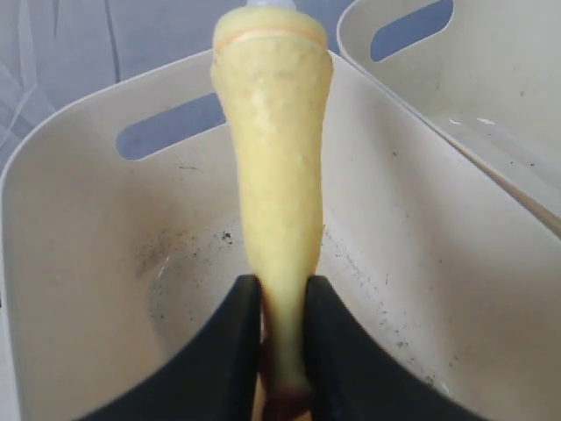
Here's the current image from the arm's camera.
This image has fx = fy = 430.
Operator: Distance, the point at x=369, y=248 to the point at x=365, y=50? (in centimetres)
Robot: 13.4 cm
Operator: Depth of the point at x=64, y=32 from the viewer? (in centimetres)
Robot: 35.8 cm
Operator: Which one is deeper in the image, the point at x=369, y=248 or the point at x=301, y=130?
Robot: the point at x=369, y=248
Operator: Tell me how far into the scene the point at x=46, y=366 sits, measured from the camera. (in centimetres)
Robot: 15.3 cm
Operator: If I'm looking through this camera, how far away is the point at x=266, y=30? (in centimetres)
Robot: 11.3 cm
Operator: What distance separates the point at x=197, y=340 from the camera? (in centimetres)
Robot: 8.3 cm
